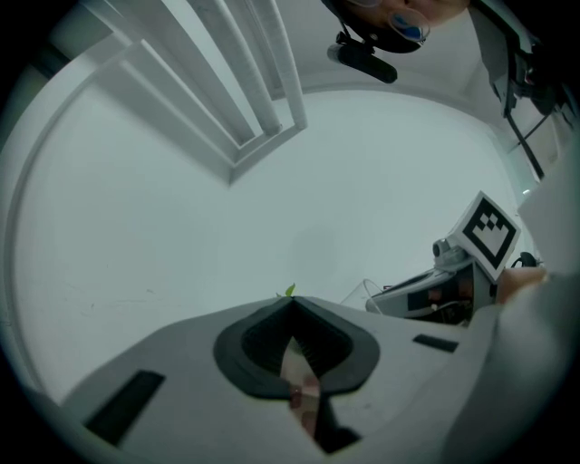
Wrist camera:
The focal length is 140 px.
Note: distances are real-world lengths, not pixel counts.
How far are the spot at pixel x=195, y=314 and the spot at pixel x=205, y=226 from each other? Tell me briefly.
Around 0.478 m, point to point.

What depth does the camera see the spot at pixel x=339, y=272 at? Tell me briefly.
Roughly 0.591 m from the viewpoint.

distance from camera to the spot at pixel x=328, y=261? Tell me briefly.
0.614 m or so.

